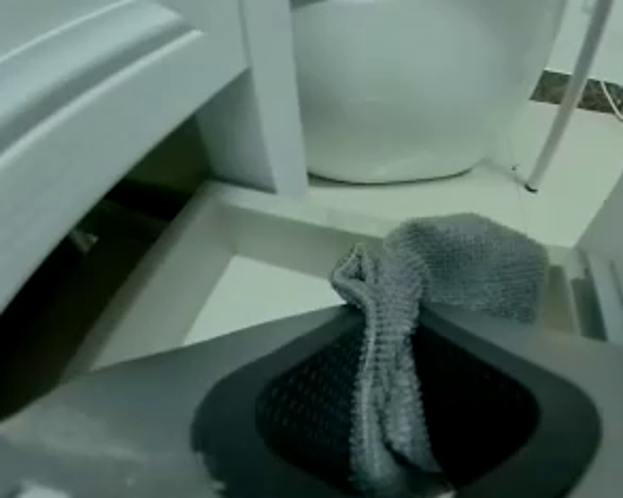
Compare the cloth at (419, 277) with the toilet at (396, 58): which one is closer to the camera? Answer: the cloth
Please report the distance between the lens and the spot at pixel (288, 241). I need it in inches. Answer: 8.2 in
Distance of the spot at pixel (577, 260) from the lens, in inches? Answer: 5.7 in
